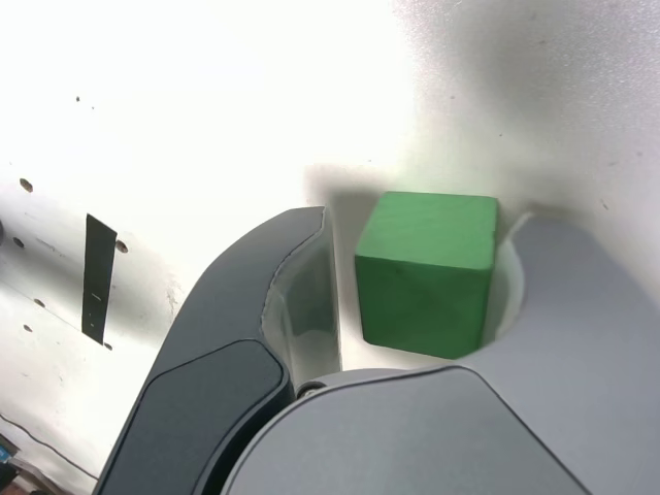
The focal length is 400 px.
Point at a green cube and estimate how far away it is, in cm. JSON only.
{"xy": [428, 271], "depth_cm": 11.1}
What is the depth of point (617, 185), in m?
0.121
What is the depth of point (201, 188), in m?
0.183
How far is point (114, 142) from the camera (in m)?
0.184
